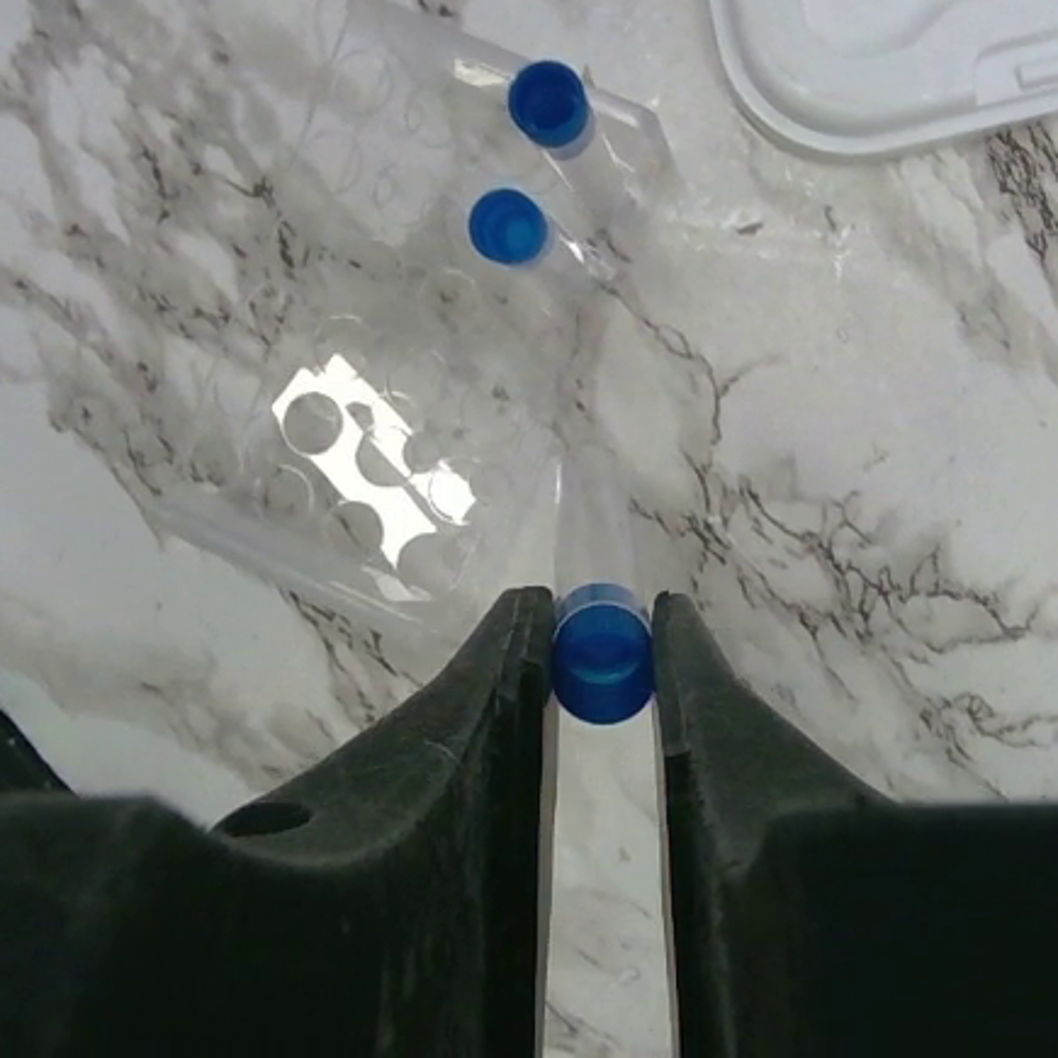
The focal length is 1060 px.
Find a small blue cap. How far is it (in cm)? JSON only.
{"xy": [504, 224], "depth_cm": 18.1}
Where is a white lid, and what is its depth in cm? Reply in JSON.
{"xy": [935, 13], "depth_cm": 24.0}
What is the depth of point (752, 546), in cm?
26.7
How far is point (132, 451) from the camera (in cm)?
28.5
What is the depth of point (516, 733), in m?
0.097
